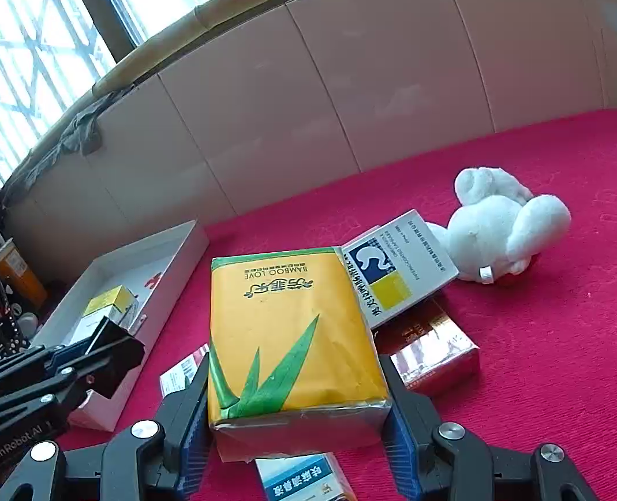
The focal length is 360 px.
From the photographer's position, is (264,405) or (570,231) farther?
(570,231)

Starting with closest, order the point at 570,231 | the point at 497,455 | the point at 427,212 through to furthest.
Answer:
the point at 497,455 → the point at 570,231 → the point at 427,212

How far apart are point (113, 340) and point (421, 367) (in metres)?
0.174

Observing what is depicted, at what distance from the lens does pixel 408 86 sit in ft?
1.301

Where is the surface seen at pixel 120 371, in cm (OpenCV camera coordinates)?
(-10.9, 6.9, 17.7)

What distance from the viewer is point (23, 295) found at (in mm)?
499

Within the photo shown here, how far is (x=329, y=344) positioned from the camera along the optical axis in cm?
9.6

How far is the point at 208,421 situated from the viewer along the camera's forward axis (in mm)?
83

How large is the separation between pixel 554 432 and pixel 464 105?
1.287 feet

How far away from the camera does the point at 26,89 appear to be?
63.4cm

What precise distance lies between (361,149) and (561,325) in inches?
13.44

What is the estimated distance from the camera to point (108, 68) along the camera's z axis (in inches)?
24.00

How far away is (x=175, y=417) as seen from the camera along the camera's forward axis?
7.8 cm

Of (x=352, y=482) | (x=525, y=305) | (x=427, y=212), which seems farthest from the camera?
(x=427, y=212)

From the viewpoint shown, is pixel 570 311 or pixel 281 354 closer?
pixel 281 354

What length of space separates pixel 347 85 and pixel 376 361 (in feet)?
1.285

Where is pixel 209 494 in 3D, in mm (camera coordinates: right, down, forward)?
(-61, 152, 179)

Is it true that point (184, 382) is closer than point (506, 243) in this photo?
No

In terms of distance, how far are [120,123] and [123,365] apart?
0.423m

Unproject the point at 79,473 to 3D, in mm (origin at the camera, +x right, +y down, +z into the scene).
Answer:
(-52, 50, 57)

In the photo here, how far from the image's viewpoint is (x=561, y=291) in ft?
0.628

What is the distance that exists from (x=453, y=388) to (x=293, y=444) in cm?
12.6

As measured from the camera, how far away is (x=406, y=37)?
362mm
